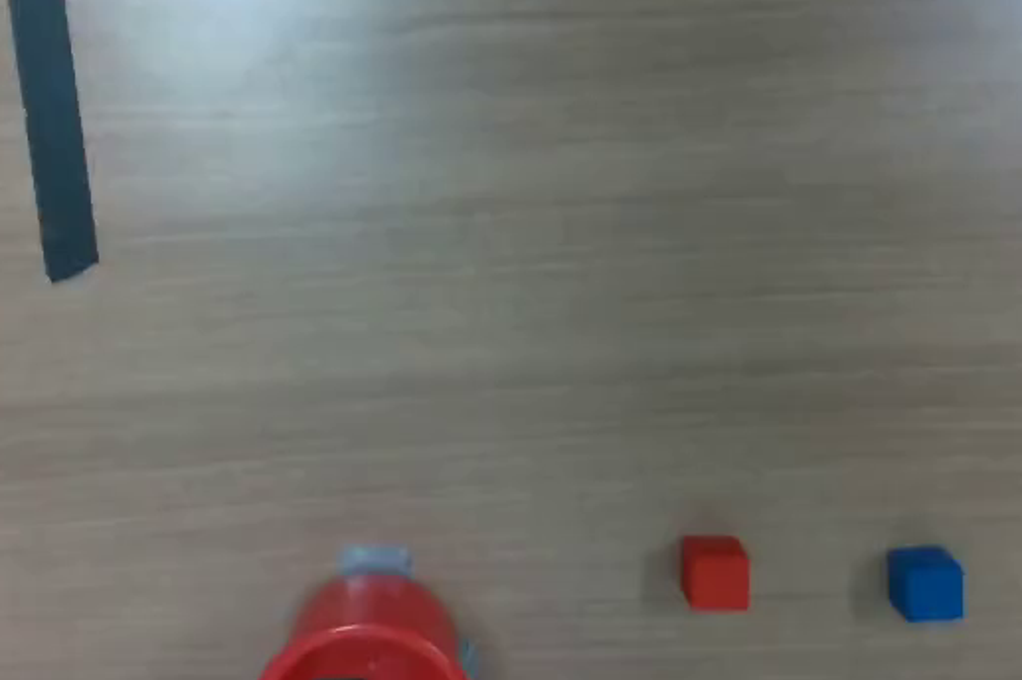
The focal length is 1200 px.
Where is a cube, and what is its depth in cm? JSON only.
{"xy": [926, 578], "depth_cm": 54.0}
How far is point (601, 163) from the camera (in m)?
0.531
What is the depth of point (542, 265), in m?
0.538
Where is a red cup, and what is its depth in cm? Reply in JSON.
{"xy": [372, 627], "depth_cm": 49.0}
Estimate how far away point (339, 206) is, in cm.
53.1
